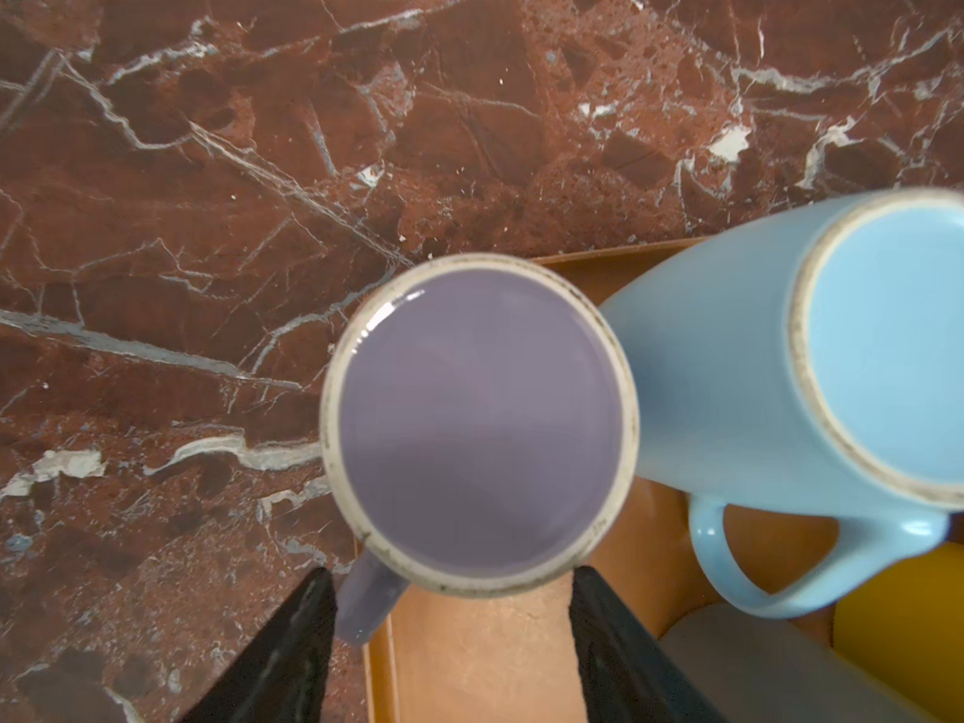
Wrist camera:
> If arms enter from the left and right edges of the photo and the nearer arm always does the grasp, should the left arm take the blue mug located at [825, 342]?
No
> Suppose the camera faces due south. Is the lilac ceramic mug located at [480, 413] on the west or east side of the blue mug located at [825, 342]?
East
